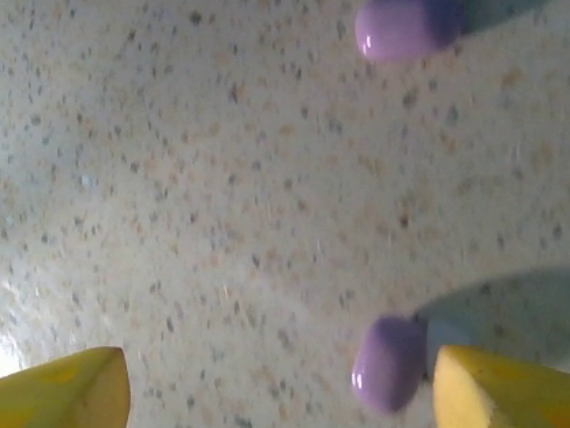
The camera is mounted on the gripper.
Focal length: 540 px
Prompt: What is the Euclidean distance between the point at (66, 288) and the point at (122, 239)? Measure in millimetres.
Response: 31 mm

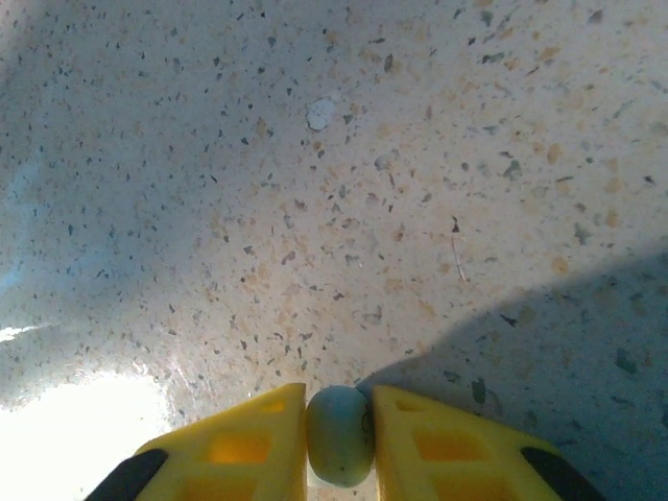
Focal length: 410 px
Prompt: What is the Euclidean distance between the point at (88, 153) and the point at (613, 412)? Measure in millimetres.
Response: 174 mm

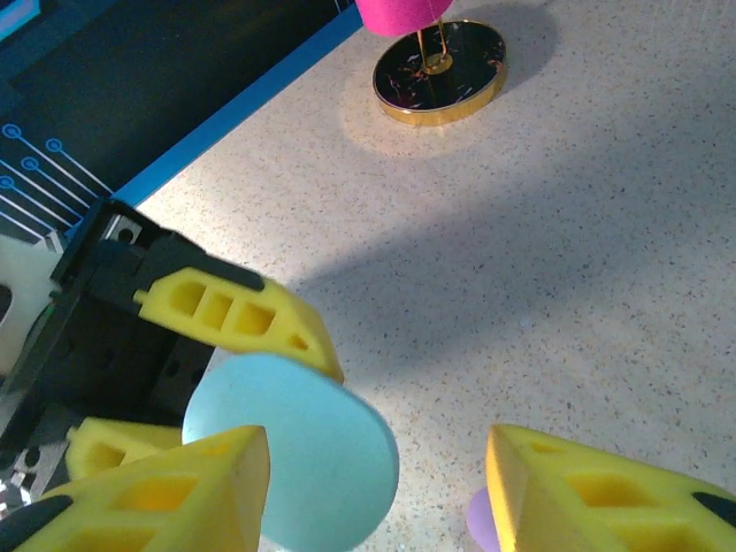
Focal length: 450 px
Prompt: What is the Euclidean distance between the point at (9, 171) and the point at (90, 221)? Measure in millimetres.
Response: 529 mm

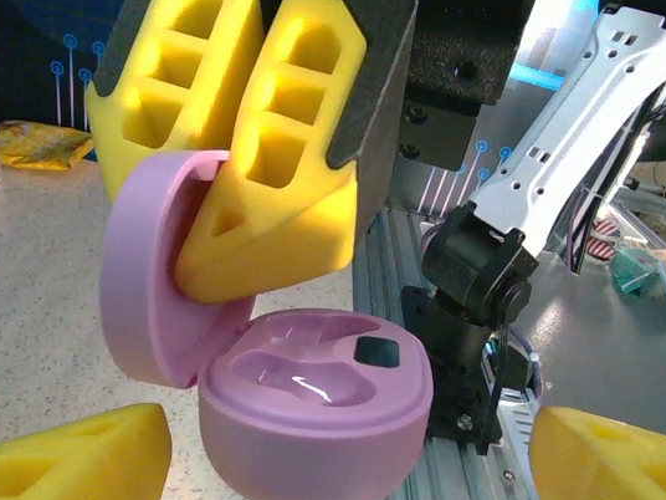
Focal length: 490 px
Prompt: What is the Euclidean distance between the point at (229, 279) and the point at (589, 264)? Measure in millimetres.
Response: 780 mm

